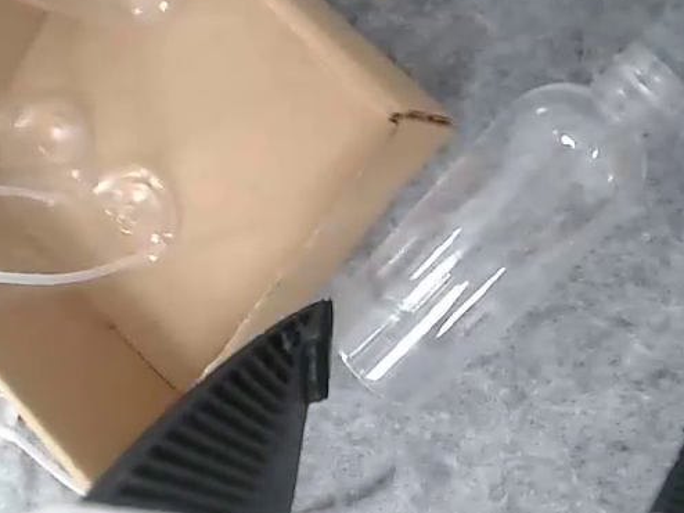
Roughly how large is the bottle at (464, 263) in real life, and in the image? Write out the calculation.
Real size ≈ 14.2 cm
Edge pixels: (354, 374), (664, 64)
Apparent size = √((664 - 354)² + (374 - 64)²) = 438 px
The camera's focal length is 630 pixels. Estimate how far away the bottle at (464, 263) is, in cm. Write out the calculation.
Depth = focal length × real size / apparent size = 630 × 14.2 / 438 = 20.4 cm
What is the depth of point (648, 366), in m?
0.19
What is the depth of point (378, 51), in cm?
19.7
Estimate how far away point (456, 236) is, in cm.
20.3
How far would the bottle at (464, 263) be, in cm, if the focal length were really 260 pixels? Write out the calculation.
Depth = focal length × real size / apparent size = 260 × 14.2 / 438 = 8.4 cm
